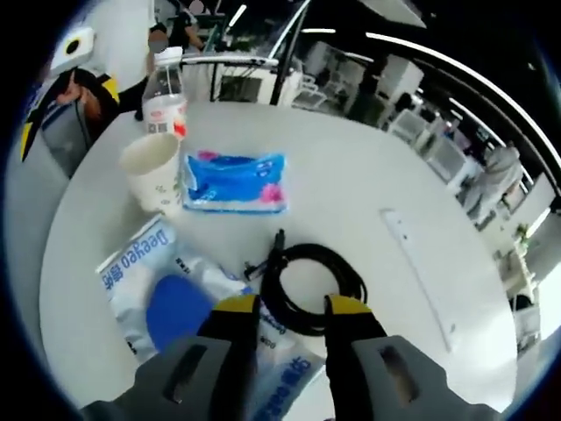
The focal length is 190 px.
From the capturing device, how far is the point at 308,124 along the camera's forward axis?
1.555ft

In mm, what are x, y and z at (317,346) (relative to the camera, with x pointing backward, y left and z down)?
(-141, -26, 124)

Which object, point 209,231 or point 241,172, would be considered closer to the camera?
point 209,231

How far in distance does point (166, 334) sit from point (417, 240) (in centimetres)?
38.3

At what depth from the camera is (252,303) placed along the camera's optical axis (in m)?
0.096

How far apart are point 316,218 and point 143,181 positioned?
0.206 m

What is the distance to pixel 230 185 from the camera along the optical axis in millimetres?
226

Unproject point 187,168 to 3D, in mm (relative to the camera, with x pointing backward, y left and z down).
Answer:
(-198, 126, -55)

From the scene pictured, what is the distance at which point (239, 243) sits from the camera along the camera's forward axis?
192 mm

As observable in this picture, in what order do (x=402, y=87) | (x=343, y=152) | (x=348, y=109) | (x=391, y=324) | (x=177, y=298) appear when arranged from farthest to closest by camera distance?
(x=348, y=109), (x=402, y=87), (x=343, y=152), (x=391, y=324), (x=177, y=298)

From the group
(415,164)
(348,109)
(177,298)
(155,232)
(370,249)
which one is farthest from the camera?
(348,109)

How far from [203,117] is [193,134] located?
0.305 ft

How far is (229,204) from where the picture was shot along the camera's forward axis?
0.704ft

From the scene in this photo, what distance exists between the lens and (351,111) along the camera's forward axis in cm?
294.1

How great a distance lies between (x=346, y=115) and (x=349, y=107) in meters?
0.257

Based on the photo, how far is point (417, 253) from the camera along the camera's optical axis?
26.0cm

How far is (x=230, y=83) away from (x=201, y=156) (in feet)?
6.059

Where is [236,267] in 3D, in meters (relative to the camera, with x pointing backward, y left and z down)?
(-0.173, 0.053, 0.053)

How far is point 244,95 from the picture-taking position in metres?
1.650

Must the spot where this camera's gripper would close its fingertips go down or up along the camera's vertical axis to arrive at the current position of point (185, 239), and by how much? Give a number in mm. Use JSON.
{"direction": "up", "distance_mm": 28}

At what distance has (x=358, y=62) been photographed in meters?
2.662

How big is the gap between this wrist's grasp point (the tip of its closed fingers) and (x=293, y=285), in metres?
0.053

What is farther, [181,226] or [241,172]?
[241,172]

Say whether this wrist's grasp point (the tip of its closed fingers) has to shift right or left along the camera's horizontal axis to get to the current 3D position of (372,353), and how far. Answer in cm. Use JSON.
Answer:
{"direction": "right", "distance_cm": 2.0}

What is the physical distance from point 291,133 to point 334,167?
0.132 metres

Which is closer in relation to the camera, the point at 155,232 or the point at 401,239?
the point at 155,232

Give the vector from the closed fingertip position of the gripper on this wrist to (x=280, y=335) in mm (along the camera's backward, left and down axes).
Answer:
(-11, 20, 52)
